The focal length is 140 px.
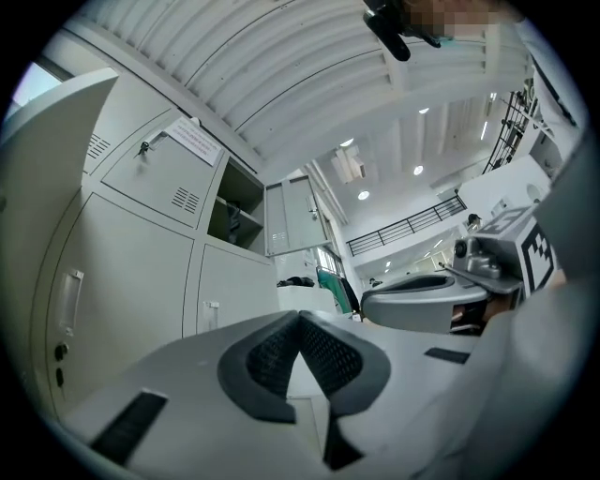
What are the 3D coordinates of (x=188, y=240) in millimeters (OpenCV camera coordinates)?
(-265, 10, 291)

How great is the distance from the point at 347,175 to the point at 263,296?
5327 millimetres

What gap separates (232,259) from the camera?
0.39 meters

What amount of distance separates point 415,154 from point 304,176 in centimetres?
612.5

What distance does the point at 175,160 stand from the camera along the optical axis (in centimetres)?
30.6

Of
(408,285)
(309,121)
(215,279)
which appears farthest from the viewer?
(309,121)

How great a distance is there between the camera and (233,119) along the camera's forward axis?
3.759 ft

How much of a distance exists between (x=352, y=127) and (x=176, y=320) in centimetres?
176.5

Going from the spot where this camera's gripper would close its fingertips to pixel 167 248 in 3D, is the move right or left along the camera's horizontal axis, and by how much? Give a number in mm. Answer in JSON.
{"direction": "left", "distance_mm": 290}

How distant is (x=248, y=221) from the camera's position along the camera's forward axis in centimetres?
62.6

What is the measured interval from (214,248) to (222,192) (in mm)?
486

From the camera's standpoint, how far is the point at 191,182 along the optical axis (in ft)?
1.13

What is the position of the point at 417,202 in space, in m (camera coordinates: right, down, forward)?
(5.130, -1.488, 4.984)

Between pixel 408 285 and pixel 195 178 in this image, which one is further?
pixel 195 178

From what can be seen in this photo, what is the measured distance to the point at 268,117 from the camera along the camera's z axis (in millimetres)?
1204

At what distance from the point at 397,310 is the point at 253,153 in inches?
71.93

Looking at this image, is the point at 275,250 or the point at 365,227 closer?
the point at 275,250

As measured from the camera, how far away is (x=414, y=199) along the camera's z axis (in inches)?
199.39

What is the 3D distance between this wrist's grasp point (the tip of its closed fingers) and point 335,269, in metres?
4.18

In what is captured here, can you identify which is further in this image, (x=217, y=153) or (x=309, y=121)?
(x=309, y=121)

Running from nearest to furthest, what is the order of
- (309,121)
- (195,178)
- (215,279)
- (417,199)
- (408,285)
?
(408,285) → (215,279) → (195,178) → (309,121) → (417,199)

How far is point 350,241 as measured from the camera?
6.20m

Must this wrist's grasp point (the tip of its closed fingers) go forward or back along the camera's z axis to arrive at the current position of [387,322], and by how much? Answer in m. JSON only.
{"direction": "back", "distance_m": 0.023}

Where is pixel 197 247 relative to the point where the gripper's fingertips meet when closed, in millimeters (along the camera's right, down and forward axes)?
(-258, -25, 195)

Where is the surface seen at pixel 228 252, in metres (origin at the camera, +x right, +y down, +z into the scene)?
(-0.205, 0.047, 0.384)

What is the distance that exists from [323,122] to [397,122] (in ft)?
13.04

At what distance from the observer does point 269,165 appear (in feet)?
4.97
